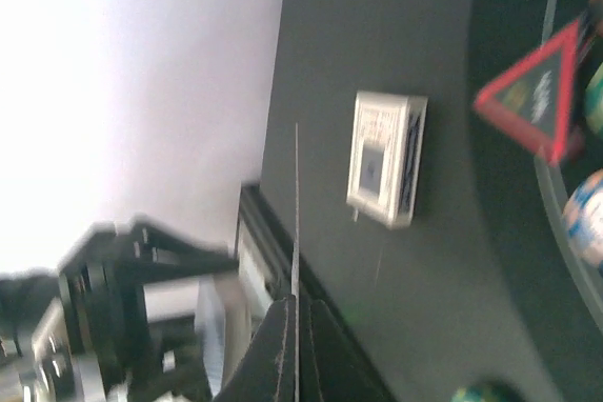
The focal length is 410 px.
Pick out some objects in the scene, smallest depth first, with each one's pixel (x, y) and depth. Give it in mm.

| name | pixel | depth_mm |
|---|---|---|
| red triangular sign | [530, 102] | 204 |
| white box | [388, 129] | 301 |

